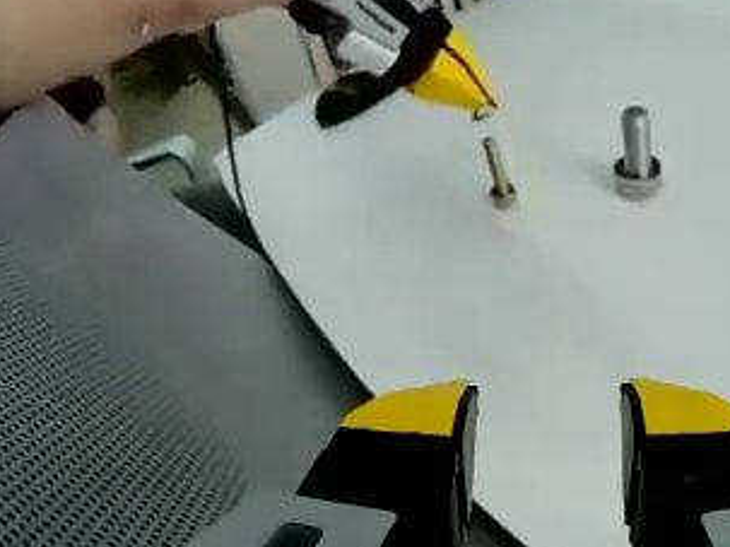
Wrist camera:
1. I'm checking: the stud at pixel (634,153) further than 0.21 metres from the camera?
Yes
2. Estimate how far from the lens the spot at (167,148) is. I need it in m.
Roughly 1.089 metres
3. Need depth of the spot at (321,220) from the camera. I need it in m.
Roughly 0.460 metres
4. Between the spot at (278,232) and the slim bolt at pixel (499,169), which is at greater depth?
The spot at (278,232)
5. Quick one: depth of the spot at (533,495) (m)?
Roughly 0.238 metres
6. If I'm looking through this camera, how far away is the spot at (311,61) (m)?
Roughly 2.156 metres
